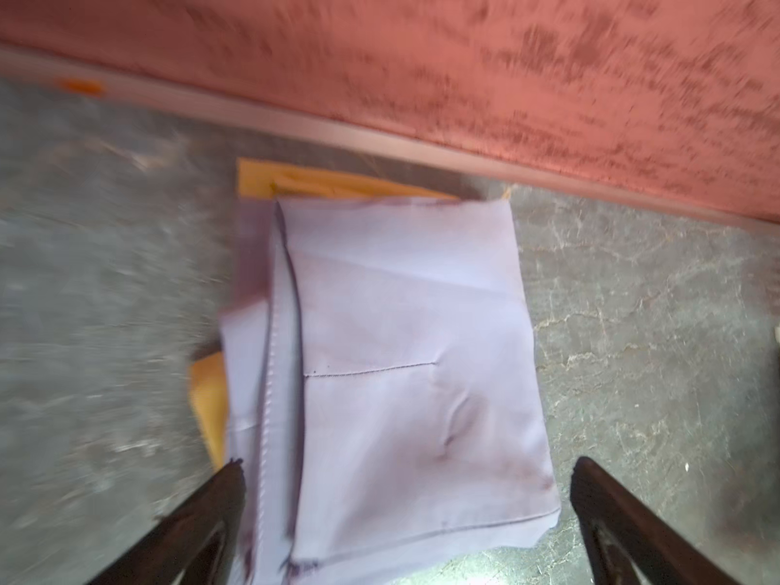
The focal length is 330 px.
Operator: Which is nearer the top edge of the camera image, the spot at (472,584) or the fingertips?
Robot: The fingertips.
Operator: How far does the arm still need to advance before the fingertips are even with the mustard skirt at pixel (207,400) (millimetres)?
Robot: 79 mm.
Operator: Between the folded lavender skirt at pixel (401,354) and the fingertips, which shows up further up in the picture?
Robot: The folded lavender skirt at pixel (401,354).
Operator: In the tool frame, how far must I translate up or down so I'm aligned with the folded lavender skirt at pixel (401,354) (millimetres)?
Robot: Down: 33 mm.
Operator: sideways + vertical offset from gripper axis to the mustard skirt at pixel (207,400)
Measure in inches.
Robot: Left: 4.3 in, down: 1.8 in.
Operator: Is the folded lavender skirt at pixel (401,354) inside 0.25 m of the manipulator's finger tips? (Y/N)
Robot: Y.
